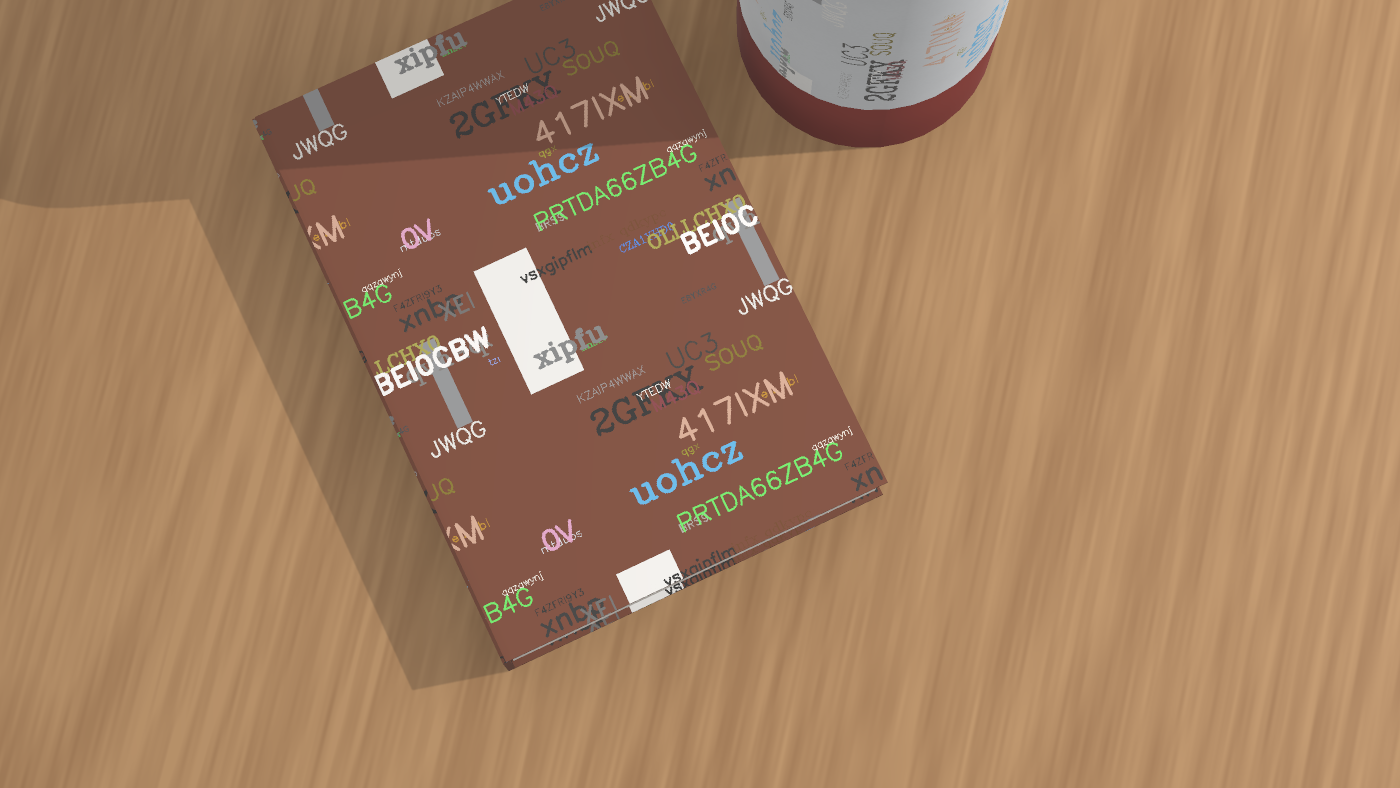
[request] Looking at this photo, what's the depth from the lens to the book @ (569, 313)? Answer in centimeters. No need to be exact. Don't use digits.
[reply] eighty centimetres
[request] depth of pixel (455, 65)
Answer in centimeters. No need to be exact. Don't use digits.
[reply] eighty-two centimetres
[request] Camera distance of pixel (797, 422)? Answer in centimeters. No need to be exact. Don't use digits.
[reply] eighty centimetres
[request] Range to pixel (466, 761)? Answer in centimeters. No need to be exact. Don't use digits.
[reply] eighty-one centimetres
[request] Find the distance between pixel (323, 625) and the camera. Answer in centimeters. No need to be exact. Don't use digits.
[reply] eighty-one centimetres
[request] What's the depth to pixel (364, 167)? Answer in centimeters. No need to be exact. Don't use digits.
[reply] eighty-one centimetres
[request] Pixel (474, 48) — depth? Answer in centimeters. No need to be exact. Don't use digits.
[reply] eighty-two centimetres
